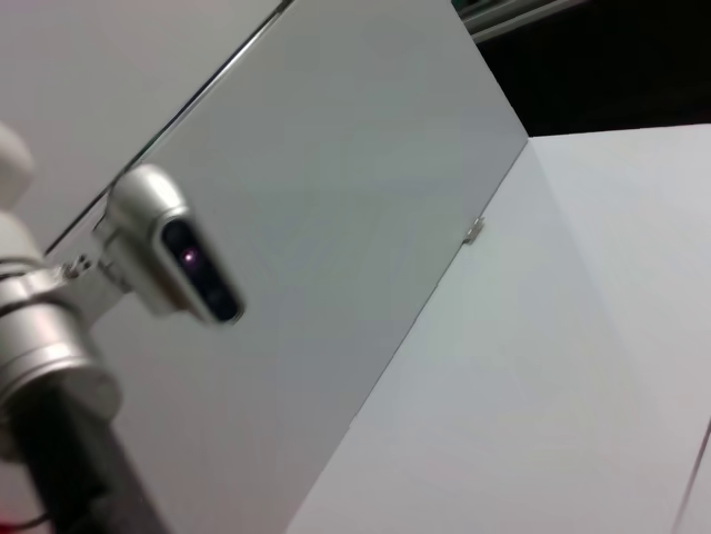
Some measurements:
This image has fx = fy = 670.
Query: How far is the spot at (653, 344) from me, looking through this camera?
Result: 67.1 cm.
Query: How far is the spot at (577, 505) from me, looking through this camera?
Result: 61.0 cm.
Query: How far is the spot at (520, 184) from me, looking through this camera?
Result: 94.5 cm.
